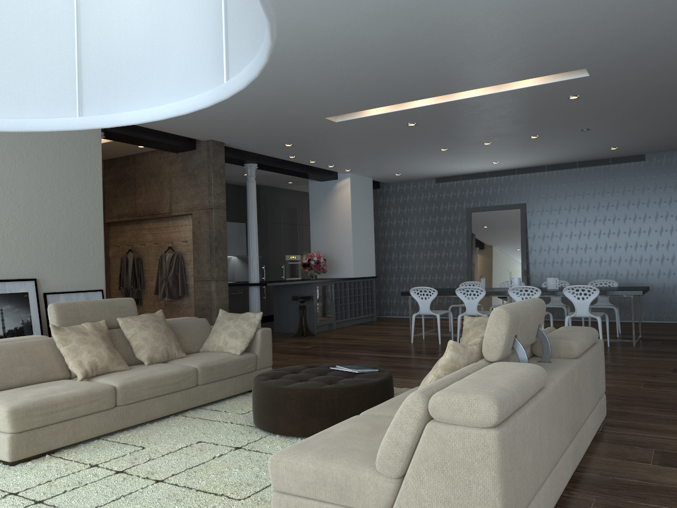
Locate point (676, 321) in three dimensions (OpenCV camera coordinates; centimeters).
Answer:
(589, 118, 1021)

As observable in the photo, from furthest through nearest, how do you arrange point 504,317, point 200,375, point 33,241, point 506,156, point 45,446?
point 506,156, point 33,241, point 200,375, point 45,446, point 504,317

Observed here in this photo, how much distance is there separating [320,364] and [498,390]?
9.40 ft

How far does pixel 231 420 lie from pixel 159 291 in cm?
469

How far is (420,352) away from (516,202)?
516 centimetres

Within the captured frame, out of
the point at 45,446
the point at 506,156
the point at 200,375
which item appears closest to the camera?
the point at 45,446

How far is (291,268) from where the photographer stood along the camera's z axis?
13586mm

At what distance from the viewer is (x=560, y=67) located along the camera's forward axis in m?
5.61

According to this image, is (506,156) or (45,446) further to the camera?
(506,156)

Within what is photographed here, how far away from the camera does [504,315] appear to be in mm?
2732

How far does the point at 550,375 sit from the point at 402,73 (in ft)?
12.0

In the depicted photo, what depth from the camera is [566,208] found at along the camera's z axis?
36.6ft

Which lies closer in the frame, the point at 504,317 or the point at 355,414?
the point at 504,317

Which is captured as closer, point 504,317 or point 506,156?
point 504,317

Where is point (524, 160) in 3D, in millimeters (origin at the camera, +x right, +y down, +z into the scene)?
(3407, -1713, 10734)

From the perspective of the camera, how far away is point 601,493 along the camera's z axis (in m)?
2.88

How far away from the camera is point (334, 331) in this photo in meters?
10.5

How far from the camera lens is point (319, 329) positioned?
1060cm

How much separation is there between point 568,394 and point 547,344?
34 cm

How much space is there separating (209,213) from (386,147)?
2940 millimetres

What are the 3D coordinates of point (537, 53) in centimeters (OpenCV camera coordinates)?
(177, -178, 523)

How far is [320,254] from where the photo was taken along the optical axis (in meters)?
10.9

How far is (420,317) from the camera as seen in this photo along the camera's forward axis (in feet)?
41.7
